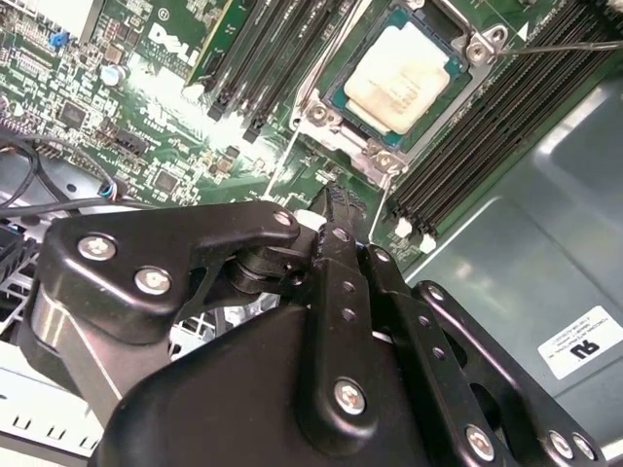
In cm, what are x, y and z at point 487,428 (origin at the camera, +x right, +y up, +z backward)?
(3.2, -3.6, -7.0)

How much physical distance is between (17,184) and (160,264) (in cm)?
21.7

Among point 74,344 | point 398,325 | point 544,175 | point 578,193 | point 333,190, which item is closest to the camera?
point 74,344

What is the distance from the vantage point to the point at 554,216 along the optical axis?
0.19 m

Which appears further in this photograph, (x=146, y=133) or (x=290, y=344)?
(x=146, y=133)

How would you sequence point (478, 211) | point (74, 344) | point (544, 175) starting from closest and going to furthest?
point (74, 344), point (544, 175), point (478, 211)

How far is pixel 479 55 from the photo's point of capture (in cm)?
18.9

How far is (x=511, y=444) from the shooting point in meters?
0.09

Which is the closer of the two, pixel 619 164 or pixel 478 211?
pixel 619 164

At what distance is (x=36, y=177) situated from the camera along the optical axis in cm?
22.5

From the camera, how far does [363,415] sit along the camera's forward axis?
6.0 cm

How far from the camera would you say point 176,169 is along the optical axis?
0.23 meters

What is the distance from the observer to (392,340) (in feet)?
0.31

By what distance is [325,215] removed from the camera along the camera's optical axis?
146 millimetres

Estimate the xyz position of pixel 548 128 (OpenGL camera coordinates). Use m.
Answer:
(0.134, 0.058, -0.215)

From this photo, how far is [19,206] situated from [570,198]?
0.30 meters

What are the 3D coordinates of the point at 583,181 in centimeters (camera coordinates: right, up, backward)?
(13.4, 2.5, -18.7)

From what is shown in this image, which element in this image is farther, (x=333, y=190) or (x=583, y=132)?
(x=583, y=132)

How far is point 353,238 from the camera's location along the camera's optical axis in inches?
5.16

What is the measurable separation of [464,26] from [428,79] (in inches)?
1.12

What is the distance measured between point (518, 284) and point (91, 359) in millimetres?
185

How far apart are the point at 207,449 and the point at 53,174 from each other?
0.803 feet

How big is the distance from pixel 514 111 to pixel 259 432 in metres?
0.21
